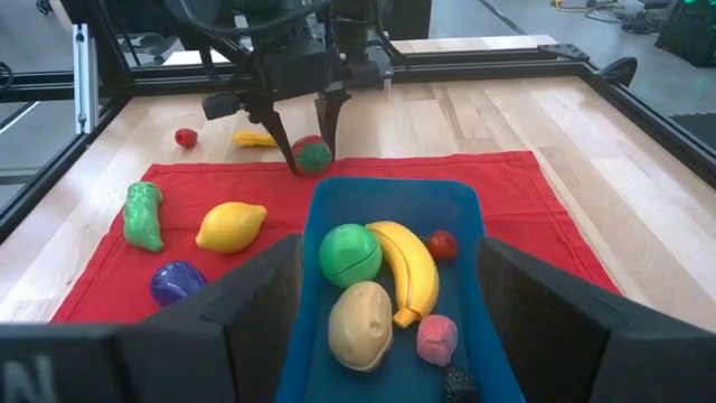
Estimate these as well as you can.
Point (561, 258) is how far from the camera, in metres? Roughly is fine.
0.31 m
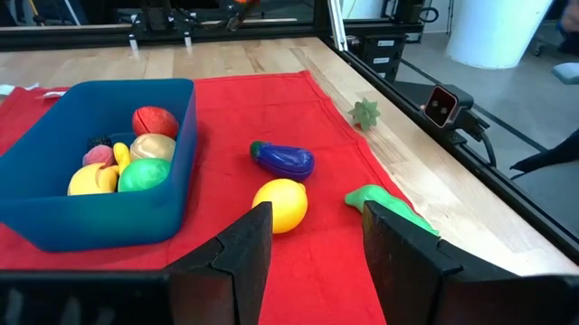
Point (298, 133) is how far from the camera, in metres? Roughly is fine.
0.37 m
